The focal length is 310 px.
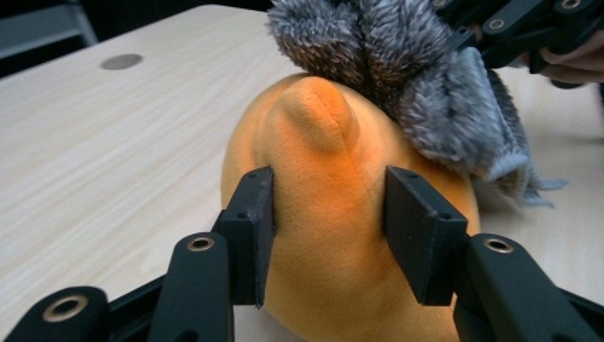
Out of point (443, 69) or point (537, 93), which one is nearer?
point (443, 69)

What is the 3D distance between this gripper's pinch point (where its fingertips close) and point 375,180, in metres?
0.02

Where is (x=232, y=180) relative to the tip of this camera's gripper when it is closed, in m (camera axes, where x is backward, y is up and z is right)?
(-0.001, 0.004, -0.035)

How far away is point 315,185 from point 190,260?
4.2cm

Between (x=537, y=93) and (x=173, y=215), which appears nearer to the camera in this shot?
(x=173, y=215)

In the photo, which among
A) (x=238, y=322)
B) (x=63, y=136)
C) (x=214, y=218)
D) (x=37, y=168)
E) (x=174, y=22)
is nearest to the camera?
(x=238, y=322)

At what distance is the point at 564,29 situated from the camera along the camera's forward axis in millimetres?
120

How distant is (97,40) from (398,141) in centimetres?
216.4

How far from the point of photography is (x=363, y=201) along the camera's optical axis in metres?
0.09

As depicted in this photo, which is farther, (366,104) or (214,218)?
(214,218)

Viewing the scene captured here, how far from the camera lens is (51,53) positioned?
1683 millimetres

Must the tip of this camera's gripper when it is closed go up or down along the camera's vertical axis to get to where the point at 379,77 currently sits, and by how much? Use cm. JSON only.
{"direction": "up", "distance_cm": 4.5}

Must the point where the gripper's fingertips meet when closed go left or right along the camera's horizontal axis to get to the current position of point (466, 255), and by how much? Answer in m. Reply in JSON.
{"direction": "right", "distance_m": 0.027}

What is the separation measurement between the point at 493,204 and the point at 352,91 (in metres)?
0.15

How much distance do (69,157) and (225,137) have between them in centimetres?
13.0

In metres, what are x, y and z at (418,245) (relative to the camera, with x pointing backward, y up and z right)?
(-0.076, -0.018, 0.029)

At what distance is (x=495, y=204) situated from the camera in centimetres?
21.2

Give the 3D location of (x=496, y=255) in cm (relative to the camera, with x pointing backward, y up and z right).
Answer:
(-6.3, -1.7, 4.0)

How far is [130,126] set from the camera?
0.29m

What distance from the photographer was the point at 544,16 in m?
0.12

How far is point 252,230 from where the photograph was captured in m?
0.07

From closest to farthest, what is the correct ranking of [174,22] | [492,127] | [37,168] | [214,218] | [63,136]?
[492,127], [214,218], [37,168], [63,136], [174,22]

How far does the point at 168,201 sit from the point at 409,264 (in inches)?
7.29

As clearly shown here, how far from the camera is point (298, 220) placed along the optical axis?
0.09m

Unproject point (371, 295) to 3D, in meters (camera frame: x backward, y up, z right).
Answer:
(-0.092, -0.037, 0.021)

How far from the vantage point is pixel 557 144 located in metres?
0.26

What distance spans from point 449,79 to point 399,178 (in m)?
0.05
